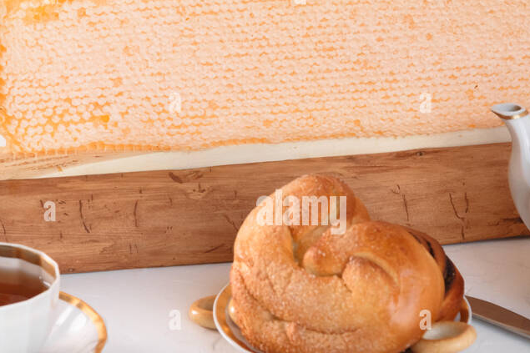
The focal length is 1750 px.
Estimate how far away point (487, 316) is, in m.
1.110
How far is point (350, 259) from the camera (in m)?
1.040
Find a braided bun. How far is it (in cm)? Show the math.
Position in the image: (336, 278)
Edges: (234, 259), (460, 302)
Span in pixels = sqrt((460 - 234)^2 + (302 - 259)^2) = 230 px
Actual span: about 13.7 cm
Distance = focal length * actual span / span in pixels = 1750 * 13.7 / 230 = 104.2 cm
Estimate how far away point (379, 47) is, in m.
1.170
